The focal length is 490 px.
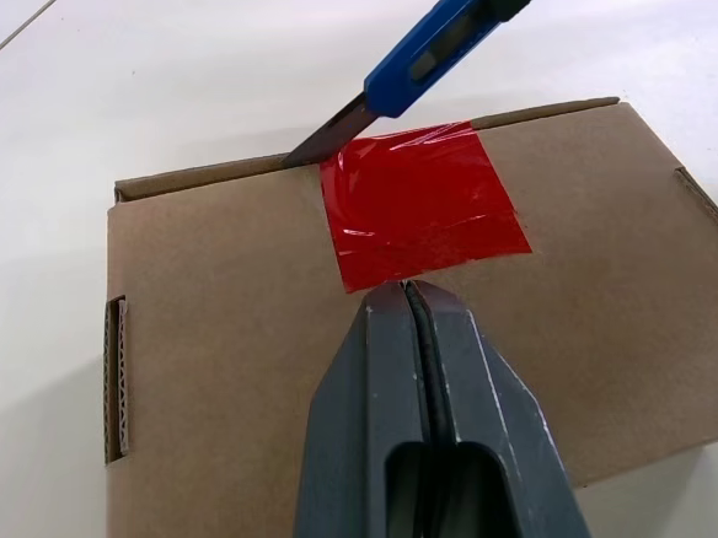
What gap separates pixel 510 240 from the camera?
0.120 metres

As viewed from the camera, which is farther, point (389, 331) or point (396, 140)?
point (396, 140)

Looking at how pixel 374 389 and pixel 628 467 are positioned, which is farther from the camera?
pixel 628 467

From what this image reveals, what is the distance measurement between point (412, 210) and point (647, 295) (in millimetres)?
59

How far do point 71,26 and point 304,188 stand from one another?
0.240m

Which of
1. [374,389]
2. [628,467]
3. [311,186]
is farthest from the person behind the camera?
[311,186]

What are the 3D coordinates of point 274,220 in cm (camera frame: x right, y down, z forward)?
(-2.1, -1.2, 12.0)

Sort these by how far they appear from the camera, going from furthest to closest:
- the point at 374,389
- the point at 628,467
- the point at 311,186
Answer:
the point at 311,186 → the point at 628,467 → the point at 374,389

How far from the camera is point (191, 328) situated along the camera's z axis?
104 millimetres

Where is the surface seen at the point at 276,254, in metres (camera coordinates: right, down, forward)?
(-0.019, -0.003, 0.114)

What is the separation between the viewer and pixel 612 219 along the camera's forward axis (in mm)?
124

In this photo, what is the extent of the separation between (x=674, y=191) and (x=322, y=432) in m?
0.122

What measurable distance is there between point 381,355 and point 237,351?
0.148 ft

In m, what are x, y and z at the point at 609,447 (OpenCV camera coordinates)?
(0.049, 0.035, 0.092)

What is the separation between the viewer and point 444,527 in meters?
0.062

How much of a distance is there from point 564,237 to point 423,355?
0.230ft

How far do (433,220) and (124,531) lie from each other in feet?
0.300

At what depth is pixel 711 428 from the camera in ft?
0.311

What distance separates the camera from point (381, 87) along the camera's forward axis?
0.119 metres

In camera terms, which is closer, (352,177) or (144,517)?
(144,517)

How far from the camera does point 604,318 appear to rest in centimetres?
10.7

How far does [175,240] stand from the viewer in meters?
0.116

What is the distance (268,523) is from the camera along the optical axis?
81mm
